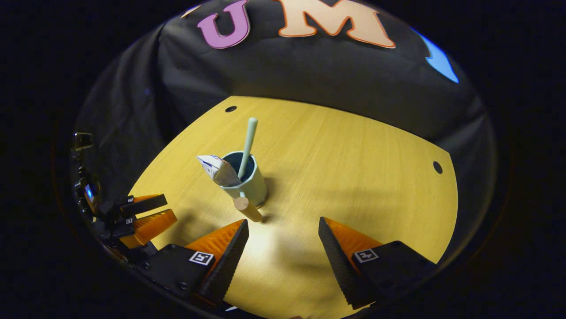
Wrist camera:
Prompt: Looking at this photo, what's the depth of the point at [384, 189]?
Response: Approx. 255 millimetres

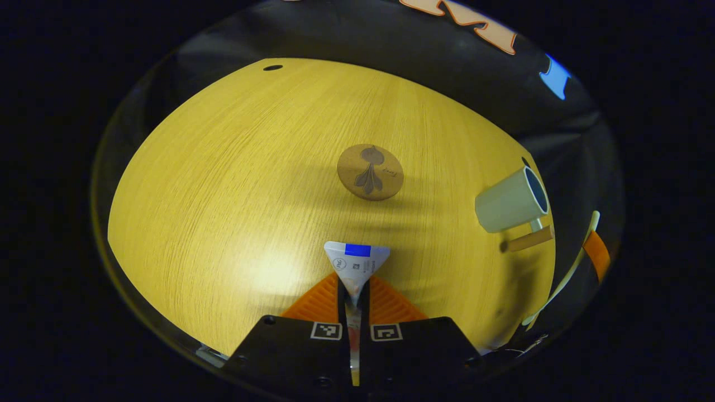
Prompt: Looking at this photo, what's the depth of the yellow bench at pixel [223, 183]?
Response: Approx. 173 millimetres

